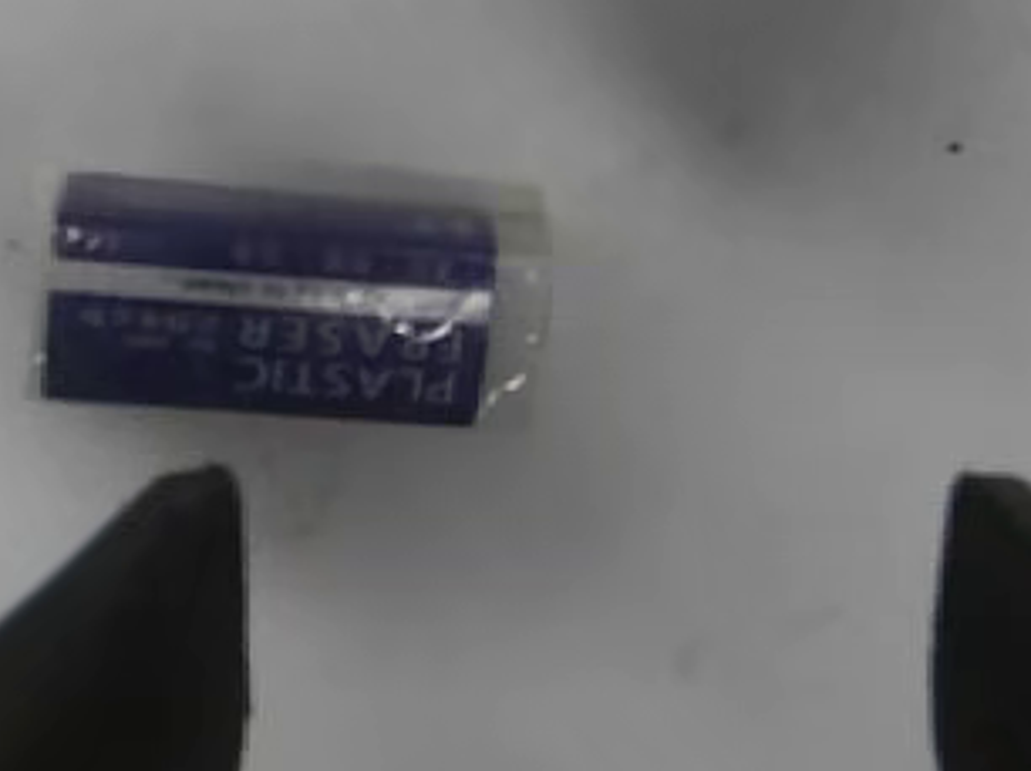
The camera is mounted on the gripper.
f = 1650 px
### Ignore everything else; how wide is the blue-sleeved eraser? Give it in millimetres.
23

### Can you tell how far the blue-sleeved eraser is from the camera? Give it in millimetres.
162

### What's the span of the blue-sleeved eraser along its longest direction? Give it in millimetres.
52

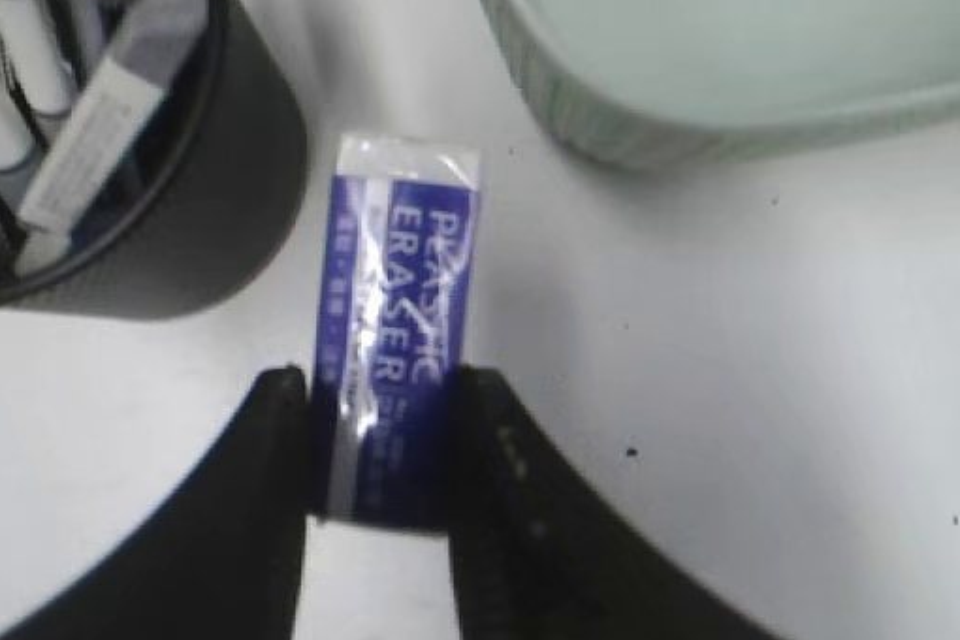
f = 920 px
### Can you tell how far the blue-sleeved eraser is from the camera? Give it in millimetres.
119

